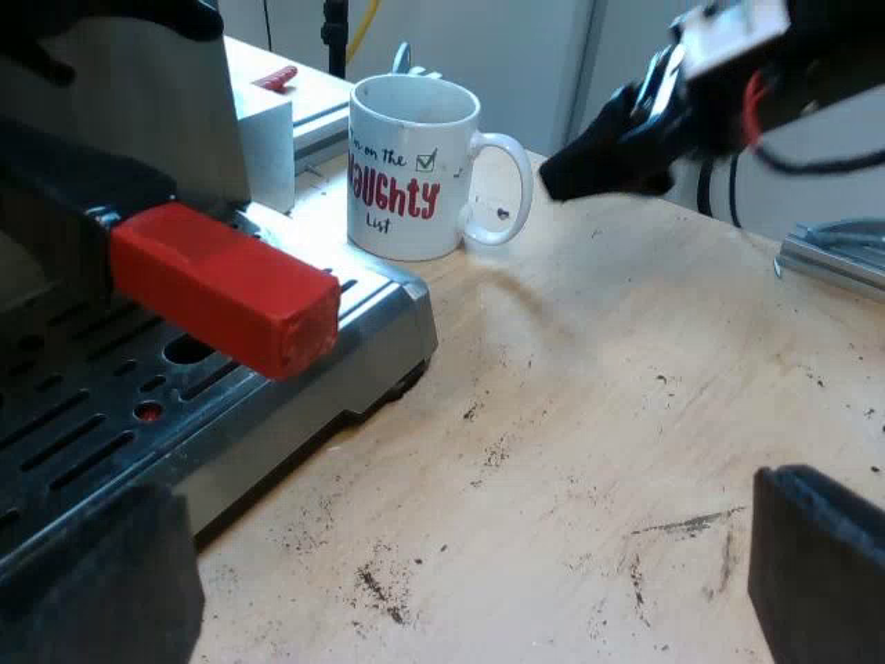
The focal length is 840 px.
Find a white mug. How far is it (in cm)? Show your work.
Location: (416, 139)
Edge pixels: (349, 167), (530, 167)
Apparent span = 530 - 349 = 181 px
Physical span ≈ 11.4 cm
Distance from the camera = focal length * physical span / apparent span = 840 * 11.4 / 181 = 52.9 cm
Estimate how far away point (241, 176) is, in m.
0.458
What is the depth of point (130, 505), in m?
0.108
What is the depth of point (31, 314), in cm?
36.9
